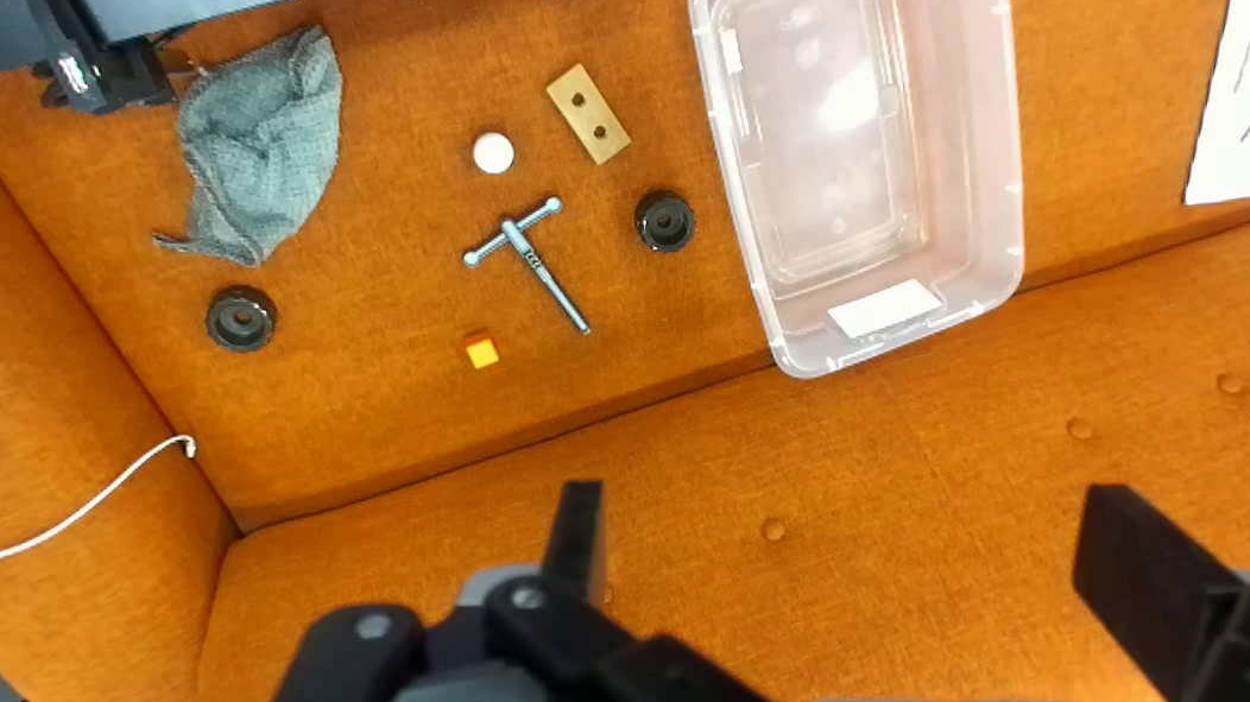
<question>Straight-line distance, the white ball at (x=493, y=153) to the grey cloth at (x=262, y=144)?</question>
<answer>195 mm</answer>
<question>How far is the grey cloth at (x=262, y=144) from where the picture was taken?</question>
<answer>752 mm</answer>
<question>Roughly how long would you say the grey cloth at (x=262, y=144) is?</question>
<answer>201 mm</answer>
